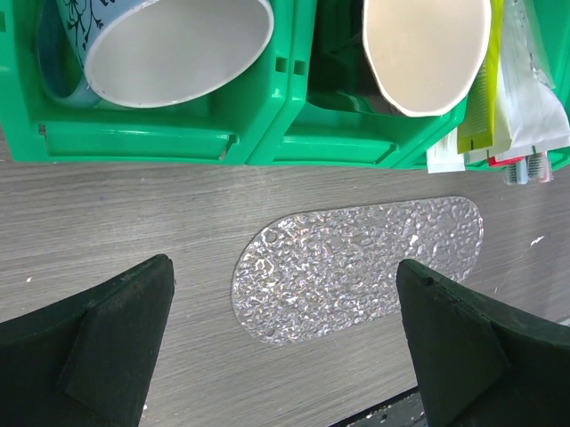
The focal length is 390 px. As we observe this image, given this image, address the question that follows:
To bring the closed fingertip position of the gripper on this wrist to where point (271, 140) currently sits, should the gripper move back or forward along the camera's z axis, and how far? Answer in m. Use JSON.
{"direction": "forward", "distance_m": 0.070}

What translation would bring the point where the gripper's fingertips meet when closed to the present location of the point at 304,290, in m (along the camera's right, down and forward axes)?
(0.017, 0.047, 0.180)

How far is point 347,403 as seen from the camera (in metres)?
0.398

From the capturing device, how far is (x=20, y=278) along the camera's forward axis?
0.226 meters

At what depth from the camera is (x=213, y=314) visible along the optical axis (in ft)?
0.966

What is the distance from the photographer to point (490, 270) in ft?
1.509

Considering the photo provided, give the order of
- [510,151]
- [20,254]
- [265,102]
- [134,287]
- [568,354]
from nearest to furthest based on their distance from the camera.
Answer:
[568,354] → [134,287] → [265,102] → [20,254] → [510,151]

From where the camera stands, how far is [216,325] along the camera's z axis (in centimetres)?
29.9

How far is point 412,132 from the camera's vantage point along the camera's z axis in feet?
0.855

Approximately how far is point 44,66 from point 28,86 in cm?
3.8

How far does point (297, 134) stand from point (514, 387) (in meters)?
0.190

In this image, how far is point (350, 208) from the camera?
0.330 meters

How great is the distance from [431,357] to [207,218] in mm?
192

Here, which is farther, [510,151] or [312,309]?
[312,309]

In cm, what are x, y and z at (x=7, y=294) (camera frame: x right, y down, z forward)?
(-16.3, 4.7, 22.5)

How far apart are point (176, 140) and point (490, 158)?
25.1 centimetres

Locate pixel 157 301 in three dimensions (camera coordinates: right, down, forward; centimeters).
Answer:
(-4.3, 3.0, 13.0)

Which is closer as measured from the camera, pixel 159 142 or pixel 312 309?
pixel 159 142

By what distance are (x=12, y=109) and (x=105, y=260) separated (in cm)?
11.6

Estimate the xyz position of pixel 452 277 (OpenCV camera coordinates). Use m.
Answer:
(0.187, 0.072, 0.424)

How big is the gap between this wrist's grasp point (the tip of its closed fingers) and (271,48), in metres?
0.103

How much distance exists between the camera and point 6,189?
212 mm

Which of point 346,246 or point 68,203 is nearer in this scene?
point 68,203

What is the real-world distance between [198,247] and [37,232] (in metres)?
0.097

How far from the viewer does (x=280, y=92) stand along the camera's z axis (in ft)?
0.617

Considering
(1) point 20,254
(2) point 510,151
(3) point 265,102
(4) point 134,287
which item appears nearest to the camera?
(4) point 134,287

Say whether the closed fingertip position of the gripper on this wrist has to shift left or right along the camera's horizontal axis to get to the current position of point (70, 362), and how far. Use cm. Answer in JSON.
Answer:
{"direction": "left", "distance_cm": 4.4}
